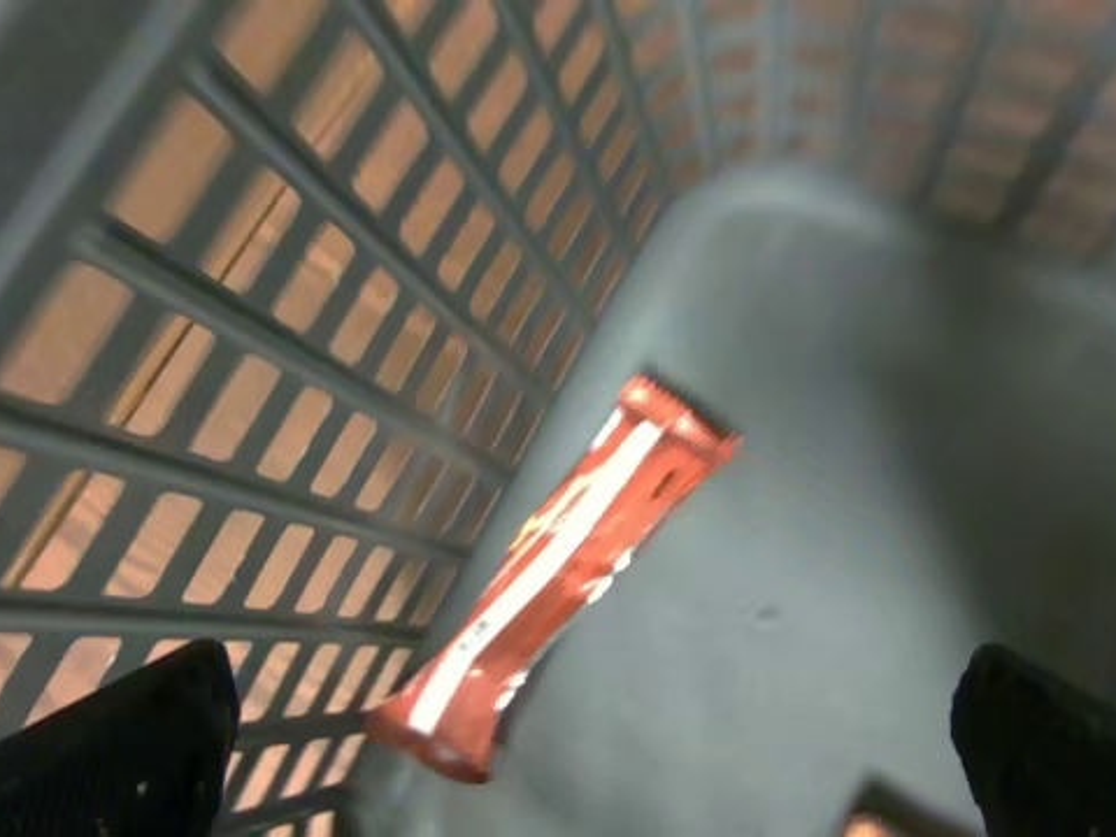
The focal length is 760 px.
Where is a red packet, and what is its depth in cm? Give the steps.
Position in the image: (659, 449)
Edge pixels: (419, 758), (685, 403)
Size in pixels = √((685 - 419)² + (758 - 403)²) = 444 px
Actual size ≈ 17.2 cm
Depth = focal length × actual size / size in pixels = 760 × 17.2 / 444 = 29.4 cm
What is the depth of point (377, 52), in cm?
16.7
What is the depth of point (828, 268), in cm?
31.9
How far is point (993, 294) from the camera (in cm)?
30.0
